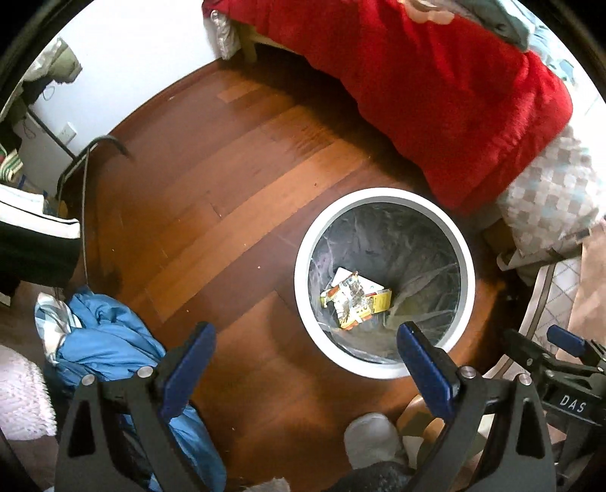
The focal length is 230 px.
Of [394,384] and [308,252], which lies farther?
[394,384]

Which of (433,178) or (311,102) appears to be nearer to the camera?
(433,178)

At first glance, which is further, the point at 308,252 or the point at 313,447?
the point at 313,447

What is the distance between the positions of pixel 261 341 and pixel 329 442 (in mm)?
308

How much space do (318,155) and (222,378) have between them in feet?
2.188

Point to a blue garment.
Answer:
[109,340]

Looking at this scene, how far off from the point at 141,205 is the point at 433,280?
0.851 m

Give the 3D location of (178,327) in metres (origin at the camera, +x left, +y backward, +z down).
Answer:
(0.326, -0.518, 0.182)

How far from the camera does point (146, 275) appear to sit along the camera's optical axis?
22.10 inches

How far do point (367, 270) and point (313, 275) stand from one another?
0.203 meters

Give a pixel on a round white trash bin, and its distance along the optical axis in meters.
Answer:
(379,193), 0.293 meters

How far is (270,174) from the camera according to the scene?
63.8 cm

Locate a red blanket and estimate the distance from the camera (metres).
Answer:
[446,86], 0.313 metres

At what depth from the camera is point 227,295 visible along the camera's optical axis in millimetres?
541

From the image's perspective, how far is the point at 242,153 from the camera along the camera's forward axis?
66.9cm

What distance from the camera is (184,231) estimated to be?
0.596m

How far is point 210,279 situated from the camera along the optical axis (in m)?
0.553

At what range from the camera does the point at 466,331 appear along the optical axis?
490 mm

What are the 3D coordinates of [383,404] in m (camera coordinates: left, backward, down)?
(-0.186, -0.453, 0.351)

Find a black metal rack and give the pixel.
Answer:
(84,159)

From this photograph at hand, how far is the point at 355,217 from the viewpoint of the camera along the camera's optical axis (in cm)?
33.2
